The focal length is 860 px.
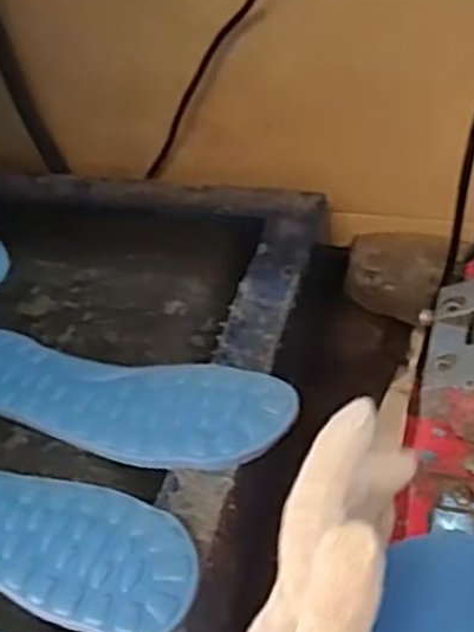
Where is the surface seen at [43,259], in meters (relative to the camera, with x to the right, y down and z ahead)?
(-0.153, -0.044, 0.717)

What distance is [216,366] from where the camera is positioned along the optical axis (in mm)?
583

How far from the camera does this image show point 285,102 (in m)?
0.726

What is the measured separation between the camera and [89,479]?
557 millimetres

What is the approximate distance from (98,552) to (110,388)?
0.131 meters

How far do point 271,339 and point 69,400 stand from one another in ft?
0.468

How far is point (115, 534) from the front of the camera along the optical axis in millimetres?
495

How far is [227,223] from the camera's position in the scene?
2.368ft

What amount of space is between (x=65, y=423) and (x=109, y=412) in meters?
0.029

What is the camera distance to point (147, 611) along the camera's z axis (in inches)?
17.99

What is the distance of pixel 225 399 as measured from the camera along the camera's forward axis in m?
0.557

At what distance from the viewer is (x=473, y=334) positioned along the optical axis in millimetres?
426

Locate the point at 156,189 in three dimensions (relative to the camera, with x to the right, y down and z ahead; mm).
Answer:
(-67, -108, 760)

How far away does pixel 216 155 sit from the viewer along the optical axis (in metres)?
0.768

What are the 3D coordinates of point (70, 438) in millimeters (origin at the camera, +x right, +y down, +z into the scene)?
(-106, 80, 570)

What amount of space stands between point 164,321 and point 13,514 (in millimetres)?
187
